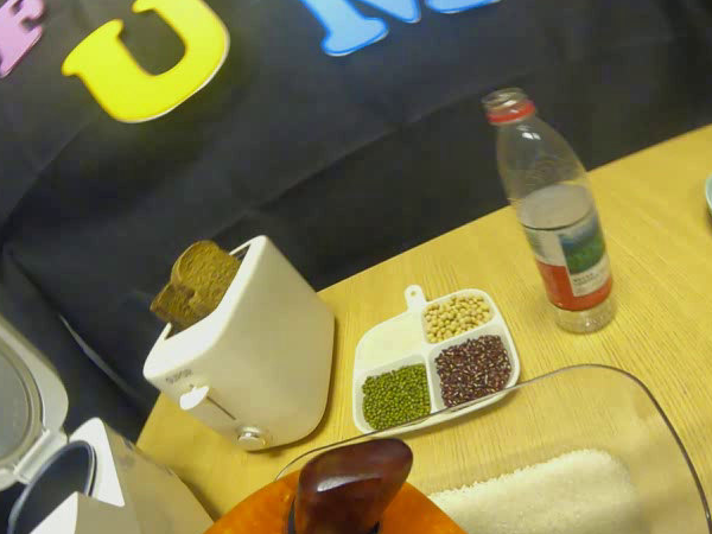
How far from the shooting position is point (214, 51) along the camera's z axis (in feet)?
1.603

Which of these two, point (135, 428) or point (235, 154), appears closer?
point (235, 154)

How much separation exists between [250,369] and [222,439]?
0.202 m

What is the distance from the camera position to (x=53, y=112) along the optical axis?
20.07 inches

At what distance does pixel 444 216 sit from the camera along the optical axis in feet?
1.991

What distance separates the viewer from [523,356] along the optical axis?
30.1 cm

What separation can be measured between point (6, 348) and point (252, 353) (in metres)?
0.261

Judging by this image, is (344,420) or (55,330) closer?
(344,420)

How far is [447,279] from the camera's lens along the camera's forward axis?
457 millimetres

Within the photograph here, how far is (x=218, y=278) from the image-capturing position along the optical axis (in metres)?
0.356

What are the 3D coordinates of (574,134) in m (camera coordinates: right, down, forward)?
(0.353, -0.252, 0.510)

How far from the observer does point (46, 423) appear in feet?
0.903

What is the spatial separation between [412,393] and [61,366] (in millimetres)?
766

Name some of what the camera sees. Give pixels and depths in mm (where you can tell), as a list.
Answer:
- clear rectangular plastic box (671,469)
- dark brown wooden spoon (350,487): 75 mm

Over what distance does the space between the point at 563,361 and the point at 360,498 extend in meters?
0.260

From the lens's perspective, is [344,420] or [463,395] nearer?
[463,395]

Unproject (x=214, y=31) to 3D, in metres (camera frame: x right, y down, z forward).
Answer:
(-0.213, -0.440, 0.471)

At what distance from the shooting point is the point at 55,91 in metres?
0.493
